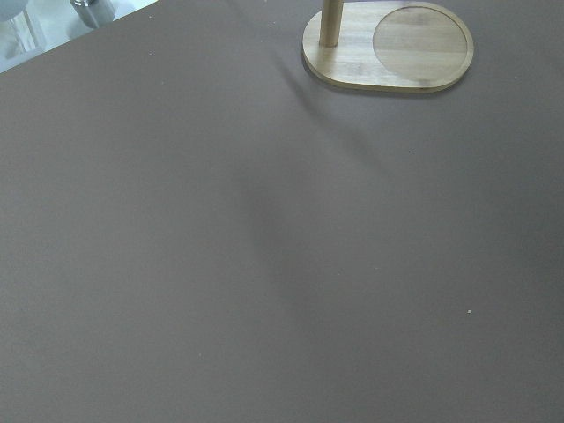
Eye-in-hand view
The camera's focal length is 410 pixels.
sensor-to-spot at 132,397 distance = 0.411 metres
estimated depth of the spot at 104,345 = 0.427 metres
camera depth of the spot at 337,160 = 0.487 metres
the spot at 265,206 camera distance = 0.471 metres
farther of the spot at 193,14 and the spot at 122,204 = The spot at 193,14
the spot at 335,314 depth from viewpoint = 0.431 metres
